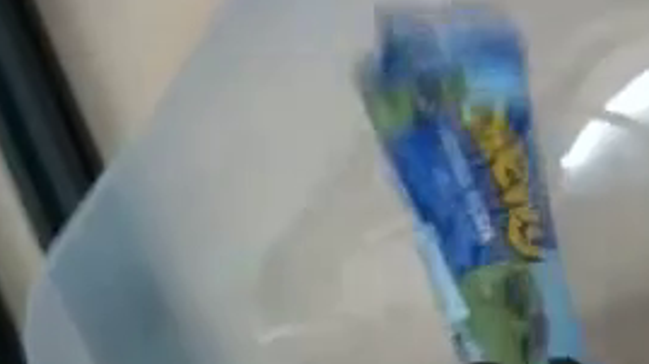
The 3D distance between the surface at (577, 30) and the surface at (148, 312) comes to fourteen centimetres.
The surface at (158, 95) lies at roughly twenty-six centimetres from the camera.
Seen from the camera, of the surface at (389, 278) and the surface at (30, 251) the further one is the surface at (30, 251).
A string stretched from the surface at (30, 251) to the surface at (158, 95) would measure seven centimetres.
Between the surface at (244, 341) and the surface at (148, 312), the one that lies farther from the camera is the surface at (244, 341).
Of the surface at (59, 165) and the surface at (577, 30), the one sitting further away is the surface at (59, 165).
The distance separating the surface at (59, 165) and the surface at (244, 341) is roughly eight centimetres.
